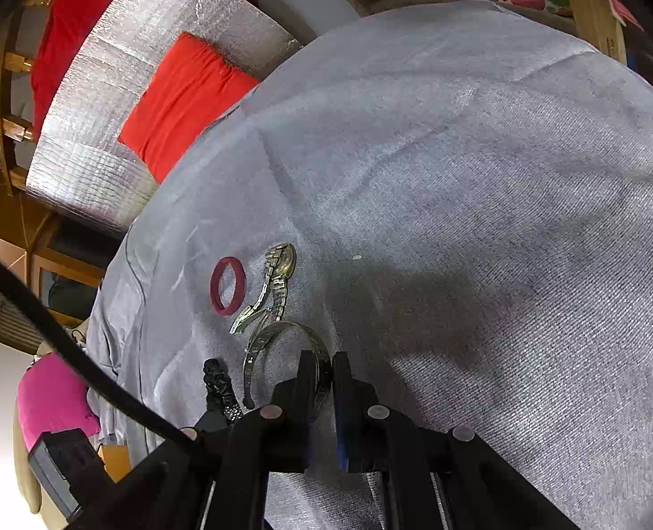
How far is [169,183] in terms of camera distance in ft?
1.892

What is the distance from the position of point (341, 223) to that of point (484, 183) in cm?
9.5

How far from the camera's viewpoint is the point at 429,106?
0.166 m

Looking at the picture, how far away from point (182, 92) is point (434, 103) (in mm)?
707

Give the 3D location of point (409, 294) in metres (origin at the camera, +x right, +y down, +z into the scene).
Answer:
(0.041, 0.014, 0.133)

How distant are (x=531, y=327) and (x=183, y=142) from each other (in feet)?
2.534

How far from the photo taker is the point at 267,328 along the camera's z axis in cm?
18.4

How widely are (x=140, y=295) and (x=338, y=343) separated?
0.564 m

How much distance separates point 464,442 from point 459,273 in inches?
3.05

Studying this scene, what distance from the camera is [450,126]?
15.0 centimetres

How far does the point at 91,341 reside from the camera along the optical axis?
584mm

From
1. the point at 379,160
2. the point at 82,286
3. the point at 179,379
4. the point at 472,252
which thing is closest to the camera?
the point at 472,252

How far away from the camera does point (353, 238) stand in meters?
0.171

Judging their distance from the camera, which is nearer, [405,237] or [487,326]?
[487,326]

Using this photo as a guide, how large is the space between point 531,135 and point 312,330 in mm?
178

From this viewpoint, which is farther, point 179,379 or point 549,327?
point 179,379

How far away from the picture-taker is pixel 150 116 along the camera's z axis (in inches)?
23.72

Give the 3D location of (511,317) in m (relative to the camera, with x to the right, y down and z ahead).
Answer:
(0.077, 0.020, 0.094)

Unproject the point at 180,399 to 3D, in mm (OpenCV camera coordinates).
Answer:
(-163, 147, 248)

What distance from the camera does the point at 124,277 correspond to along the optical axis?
53.8 centimetres

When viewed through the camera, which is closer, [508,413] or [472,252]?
[508,413]

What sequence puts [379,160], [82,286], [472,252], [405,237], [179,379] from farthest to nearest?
[82,286] > [179,379] > [379,160] > [405,237] > [472,252]

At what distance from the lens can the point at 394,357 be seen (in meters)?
0.125
